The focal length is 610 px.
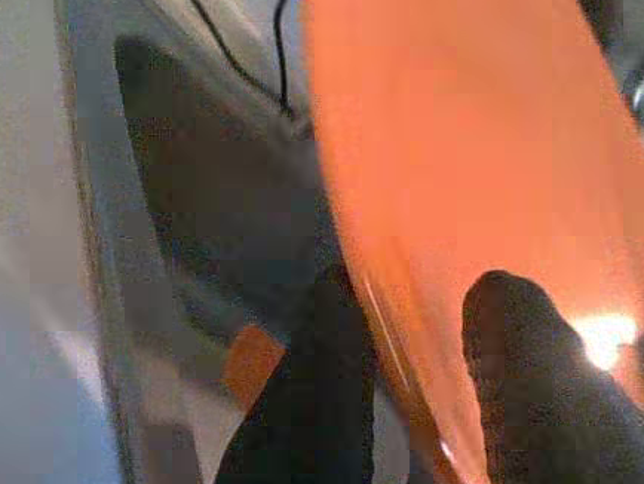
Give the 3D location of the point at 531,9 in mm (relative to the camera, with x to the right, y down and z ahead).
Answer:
(75, -82, 209)

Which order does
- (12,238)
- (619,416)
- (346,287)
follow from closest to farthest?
(619,416)
(346,287)
(12,238)

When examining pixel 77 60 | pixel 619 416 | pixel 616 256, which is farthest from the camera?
pixel 77 60

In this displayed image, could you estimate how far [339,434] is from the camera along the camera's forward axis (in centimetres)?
6.6

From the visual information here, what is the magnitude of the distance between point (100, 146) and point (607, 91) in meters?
0.203

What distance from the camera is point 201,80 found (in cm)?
45.9

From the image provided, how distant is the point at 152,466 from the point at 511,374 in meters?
0.112

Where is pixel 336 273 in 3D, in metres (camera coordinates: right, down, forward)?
(0.002, 0.005, 0.089)

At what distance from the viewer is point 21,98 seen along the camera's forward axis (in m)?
0.220

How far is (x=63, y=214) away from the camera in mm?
196

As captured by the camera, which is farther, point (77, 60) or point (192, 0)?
point (192, 0)

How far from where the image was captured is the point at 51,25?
278 millimetres

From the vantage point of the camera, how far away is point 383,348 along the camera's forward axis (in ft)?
0.290

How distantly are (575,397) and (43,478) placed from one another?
0.115 metres

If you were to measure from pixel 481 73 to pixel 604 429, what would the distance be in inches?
5.56

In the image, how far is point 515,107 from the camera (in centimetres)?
19.2

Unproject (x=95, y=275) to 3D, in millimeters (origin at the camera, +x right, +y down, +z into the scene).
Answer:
(-69, 11, 188)

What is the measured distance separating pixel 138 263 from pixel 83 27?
0.159m

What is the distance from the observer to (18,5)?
26.5 centimetres

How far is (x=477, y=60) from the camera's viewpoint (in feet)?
0.595

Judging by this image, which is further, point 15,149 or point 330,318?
point 15,149

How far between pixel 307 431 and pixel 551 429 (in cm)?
2.7
